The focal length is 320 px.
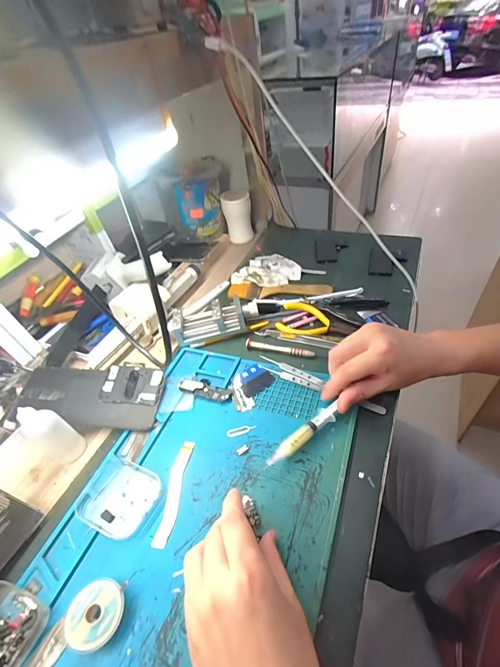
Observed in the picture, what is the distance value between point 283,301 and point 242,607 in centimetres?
38.6

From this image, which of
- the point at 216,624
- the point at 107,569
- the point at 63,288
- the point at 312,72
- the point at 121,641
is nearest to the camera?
the point at 216,624

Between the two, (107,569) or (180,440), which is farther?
(180,440)

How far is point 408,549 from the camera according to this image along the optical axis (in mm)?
465

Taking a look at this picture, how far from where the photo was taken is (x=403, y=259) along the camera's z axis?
20.76 inches

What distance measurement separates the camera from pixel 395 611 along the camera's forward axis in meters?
0.395

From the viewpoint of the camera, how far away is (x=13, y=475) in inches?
14.07

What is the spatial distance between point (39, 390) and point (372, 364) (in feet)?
1.255

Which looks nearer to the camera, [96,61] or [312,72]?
[96,61]

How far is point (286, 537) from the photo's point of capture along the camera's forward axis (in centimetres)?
26.0

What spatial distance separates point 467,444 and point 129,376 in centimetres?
116.0

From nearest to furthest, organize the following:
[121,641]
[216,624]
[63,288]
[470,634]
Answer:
1. [216,624]
2. [121,641]
3. [470,634]
4. [63,288]

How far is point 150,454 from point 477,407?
1072mm

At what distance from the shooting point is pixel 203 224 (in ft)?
2.040

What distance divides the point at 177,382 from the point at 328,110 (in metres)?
1.145

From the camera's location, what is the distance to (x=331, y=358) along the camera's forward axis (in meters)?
0.339

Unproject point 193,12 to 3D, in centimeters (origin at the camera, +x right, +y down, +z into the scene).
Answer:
(-5.6, -33.7, 39.1)

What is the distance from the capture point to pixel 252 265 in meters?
0.557

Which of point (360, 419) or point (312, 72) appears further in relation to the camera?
point (312, 72)

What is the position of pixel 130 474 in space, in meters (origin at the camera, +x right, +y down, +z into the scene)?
(-0.121, 0.148, 0.326)

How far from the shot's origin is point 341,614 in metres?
0.216

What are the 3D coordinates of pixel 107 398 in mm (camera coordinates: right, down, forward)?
(-167, 81, 390)

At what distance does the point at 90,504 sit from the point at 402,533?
19.03 inches
